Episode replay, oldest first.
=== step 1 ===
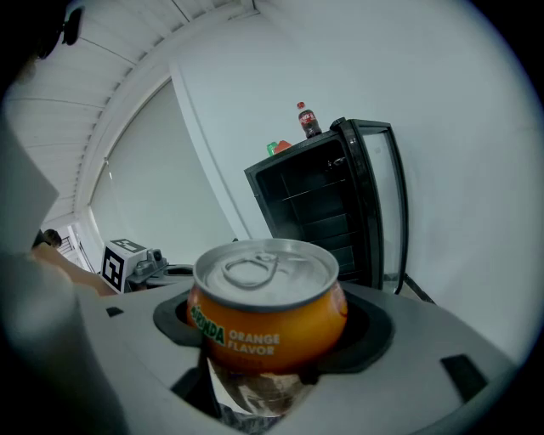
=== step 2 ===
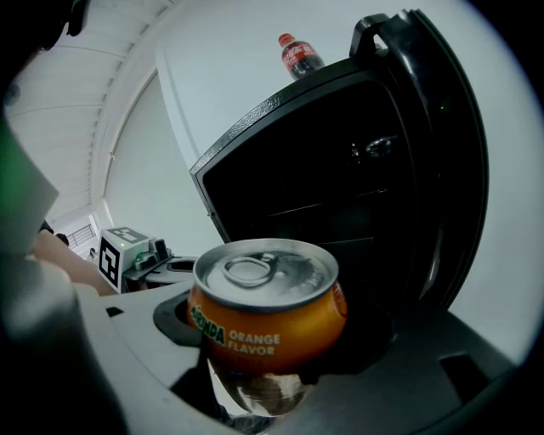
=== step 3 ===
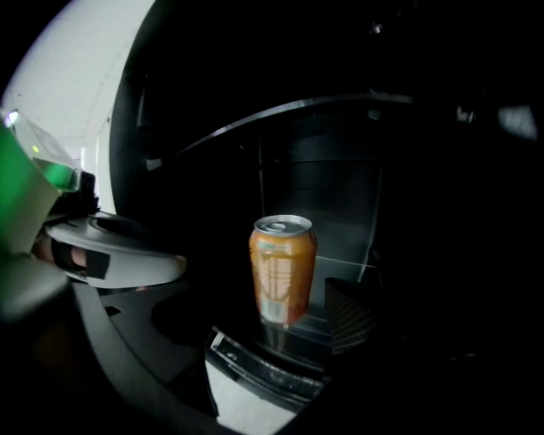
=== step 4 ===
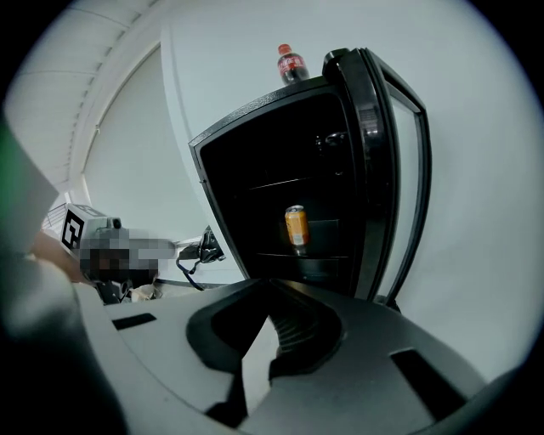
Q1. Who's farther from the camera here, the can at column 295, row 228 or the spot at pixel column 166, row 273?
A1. spot at pixel column 166, row 273

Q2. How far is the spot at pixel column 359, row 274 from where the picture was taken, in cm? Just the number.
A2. 22.7

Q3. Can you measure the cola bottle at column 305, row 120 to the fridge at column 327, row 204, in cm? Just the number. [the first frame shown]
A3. 46.3

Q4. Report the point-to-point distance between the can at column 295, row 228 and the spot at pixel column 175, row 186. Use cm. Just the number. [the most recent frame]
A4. 92.6

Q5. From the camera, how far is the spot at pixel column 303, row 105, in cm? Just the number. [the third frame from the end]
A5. 11.6

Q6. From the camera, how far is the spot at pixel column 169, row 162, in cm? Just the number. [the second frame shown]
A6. 66.8

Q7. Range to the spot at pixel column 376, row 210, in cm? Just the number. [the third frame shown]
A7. 21.0

